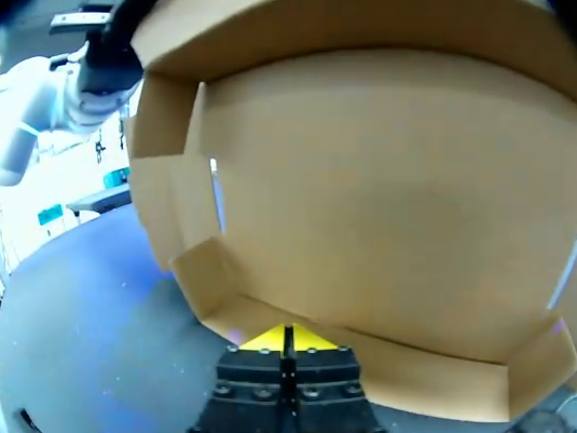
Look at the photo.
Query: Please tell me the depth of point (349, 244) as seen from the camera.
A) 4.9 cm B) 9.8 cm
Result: B
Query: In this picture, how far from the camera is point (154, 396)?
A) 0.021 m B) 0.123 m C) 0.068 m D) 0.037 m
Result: C
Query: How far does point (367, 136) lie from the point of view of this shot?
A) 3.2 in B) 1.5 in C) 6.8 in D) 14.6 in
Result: A
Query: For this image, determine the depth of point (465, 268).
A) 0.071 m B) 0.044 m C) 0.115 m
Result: A
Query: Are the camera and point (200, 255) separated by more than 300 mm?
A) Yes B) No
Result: B
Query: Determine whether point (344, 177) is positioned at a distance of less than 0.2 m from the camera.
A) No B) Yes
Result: B
